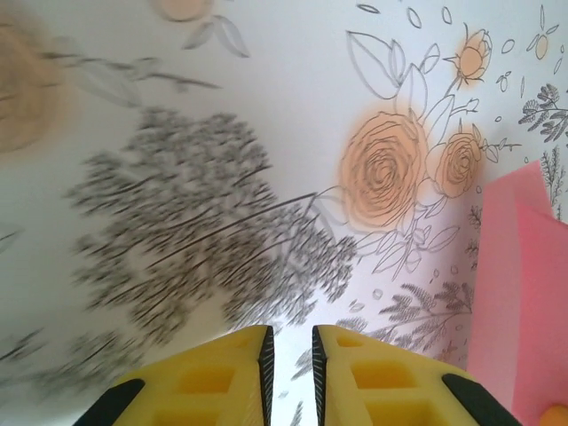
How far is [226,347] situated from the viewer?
0.076m

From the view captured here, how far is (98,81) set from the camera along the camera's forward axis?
6.8cm

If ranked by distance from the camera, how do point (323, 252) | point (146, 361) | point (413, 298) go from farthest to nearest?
point (413, 298) > point (323, 252) > point (146, 361)

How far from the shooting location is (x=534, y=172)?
0.423ft

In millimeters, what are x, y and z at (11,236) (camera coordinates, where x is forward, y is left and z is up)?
(67, 54, -5)

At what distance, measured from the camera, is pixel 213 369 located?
0.230 feet

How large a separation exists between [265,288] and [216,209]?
0.098 ft

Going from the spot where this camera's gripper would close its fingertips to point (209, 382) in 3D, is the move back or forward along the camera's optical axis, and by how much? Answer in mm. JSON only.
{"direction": "back", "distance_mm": 22}

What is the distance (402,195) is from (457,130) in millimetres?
35

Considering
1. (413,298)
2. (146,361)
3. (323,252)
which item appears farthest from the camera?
(413,298)

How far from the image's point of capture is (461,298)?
165 millimetres

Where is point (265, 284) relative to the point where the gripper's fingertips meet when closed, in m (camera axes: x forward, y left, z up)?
(0.009, 0.008, 0.013)

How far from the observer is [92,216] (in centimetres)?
7.4

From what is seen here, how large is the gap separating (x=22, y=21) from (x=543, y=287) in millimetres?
163

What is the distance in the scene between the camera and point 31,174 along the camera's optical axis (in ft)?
0.218

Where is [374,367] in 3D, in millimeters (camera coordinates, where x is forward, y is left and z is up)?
(70, -18, -31)

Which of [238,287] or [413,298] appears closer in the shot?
[238,287]

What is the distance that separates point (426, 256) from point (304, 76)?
9.0cm

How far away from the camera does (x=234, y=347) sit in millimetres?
77

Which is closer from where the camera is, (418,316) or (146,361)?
(146,361)

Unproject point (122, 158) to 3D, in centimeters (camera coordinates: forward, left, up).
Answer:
(7.4, 3.5, 1.2)

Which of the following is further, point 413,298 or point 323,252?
point 413,298

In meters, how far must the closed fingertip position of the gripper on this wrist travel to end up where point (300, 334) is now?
0.022

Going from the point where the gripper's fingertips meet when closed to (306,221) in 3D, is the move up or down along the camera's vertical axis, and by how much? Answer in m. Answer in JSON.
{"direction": "up", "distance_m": 0.032}

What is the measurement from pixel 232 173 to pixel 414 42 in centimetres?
7.2

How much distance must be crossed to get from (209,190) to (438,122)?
3.44 inches

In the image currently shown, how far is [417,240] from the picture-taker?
0.135 meters
